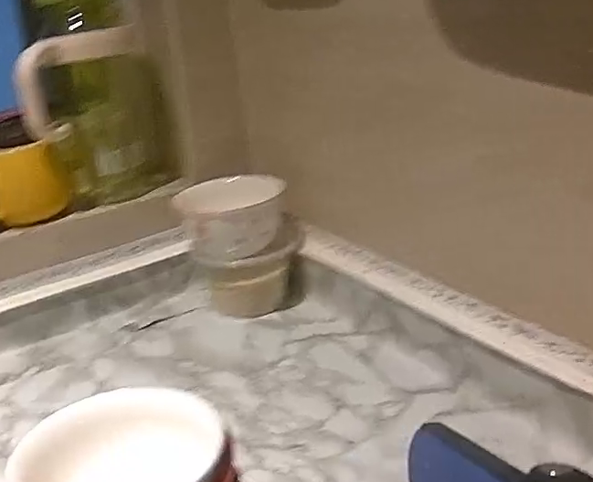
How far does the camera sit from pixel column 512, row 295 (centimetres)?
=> 51.9 centimetres
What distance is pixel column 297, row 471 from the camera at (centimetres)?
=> 48.3 centimetres
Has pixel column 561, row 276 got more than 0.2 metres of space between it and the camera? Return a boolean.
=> true
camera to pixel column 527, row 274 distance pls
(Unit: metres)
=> 0.499 metres
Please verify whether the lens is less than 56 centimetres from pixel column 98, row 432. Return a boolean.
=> true
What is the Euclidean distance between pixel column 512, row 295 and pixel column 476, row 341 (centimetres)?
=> 5.0 centimetres
